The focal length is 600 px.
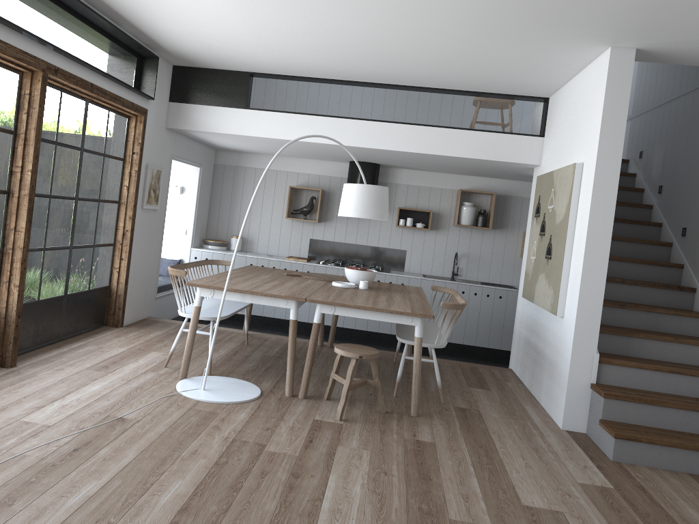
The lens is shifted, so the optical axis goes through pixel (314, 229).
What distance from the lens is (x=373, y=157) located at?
727 cm

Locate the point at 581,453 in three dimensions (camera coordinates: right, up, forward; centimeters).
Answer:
(177, -149, 400)

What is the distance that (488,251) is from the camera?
319 inches

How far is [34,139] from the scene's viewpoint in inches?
172

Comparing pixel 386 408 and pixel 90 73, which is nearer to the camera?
pixel 386 408

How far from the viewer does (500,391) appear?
211 inches

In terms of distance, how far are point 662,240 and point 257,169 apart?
16.6ft

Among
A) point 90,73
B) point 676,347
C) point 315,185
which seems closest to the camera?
point 676,347

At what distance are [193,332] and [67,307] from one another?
58.7 inches

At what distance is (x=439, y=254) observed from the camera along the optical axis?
26.9 feet

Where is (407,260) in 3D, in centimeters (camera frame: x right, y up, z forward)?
(127, -42, 824)

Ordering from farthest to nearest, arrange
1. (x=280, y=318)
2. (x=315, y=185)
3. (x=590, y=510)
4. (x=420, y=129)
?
1. (x=315, y=185)
2. (x=280, y=318)
3. (x=420, y=129)
4. (x=590, y=510)

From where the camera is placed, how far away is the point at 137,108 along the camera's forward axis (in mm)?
5946

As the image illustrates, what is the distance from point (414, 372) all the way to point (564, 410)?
1.17 metres

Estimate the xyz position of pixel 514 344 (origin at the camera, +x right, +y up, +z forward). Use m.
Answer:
(2.12, -1.22, 6.40)

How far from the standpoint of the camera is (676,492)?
3.52m

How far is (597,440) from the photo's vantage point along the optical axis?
13.8 feet

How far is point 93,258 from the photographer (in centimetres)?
575

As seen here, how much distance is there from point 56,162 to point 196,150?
9.65 feet

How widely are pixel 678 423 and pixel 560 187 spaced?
199 centimetres

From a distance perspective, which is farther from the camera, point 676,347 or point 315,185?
point 315,185

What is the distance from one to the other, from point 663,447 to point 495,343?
3.66 metres

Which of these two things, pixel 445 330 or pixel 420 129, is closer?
pixel 445 330
